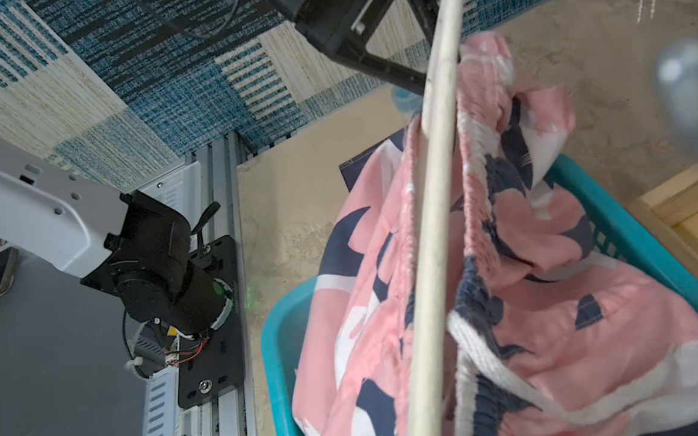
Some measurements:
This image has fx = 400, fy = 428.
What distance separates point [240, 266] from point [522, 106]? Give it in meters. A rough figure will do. I get 0.40 meters.
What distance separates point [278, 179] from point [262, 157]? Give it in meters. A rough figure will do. I get 0.06 meters.
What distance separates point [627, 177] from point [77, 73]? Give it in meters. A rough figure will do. I get 0.70 meters.
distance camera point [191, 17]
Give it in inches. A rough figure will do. Roughly 24 inches.
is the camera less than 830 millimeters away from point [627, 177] Yes.
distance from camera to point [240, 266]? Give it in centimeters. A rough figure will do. Close to 54 centimeters.
